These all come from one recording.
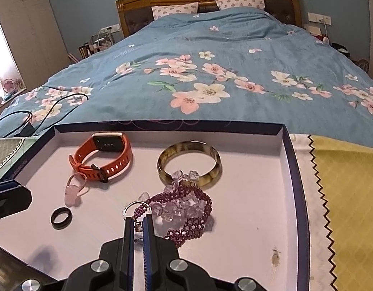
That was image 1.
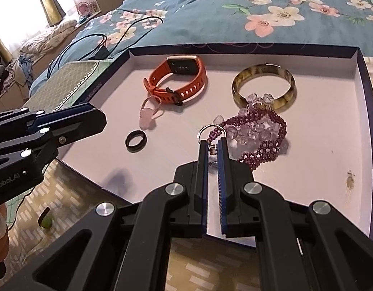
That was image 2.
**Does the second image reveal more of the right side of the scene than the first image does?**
no

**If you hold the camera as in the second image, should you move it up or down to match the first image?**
up

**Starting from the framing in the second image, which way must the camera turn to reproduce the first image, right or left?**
right

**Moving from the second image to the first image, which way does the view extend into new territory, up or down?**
up

